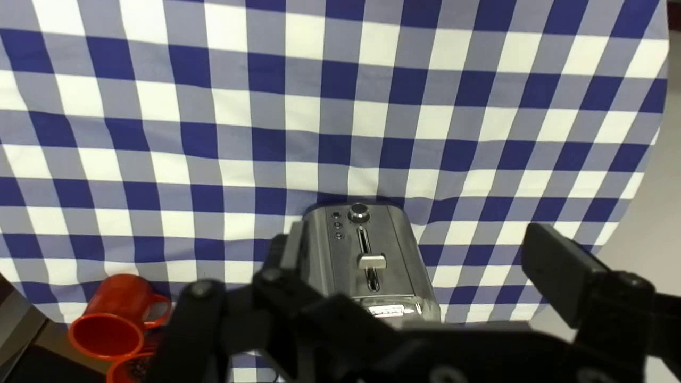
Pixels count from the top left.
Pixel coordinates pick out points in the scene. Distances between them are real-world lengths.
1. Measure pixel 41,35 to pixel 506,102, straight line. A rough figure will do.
20 inches
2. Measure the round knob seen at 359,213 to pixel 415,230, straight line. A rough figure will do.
5 inches
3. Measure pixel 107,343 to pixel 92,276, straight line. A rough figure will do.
4 inches
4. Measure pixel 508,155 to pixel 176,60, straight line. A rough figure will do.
16 inches
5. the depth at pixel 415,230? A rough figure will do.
22 inches
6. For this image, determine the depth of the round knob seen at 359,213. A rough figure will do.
19 inches
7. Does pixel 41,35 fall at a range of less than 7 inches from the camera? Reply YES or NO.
NO
